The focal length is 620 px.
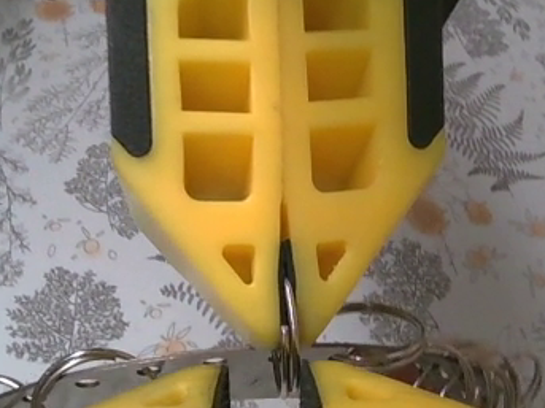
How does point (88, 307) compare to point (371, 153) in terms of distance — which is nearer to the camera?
point (371, 153)

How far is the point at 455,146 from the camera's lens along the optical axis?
46.6 centimetres

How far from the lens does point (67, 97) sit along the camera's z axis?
0.430 metres

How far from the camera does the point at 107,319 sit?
34.4 cm

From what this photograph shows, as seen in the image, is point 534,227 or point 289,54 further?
point 534,227

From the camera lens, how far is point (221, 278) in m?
0.093

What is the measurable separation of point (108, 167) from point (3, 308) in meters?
0.111

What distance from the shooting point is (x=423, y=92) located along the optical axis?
0.314 feet

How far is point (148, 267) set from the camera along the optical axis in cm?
36.7

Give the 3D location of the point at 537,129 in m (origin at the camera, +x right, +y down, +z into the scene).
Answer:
(0.210, -0.060, 0.492)

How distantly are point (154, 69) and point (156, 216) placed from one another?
0.072 feet

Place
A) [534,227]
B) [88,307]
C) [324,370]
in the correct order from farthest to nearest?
[534,227]
[88,307]
[324,370]

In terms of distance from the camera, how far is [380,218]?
9.6cm

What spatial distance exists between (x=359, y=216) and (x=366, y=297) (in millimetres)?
291

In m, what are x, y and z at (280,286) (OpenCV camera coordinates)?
(0.001, 0.012, 0.095)

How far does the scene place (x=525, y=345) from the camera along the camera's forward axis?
0.380m

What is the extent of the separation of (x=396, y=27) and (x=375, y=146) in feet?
0.062
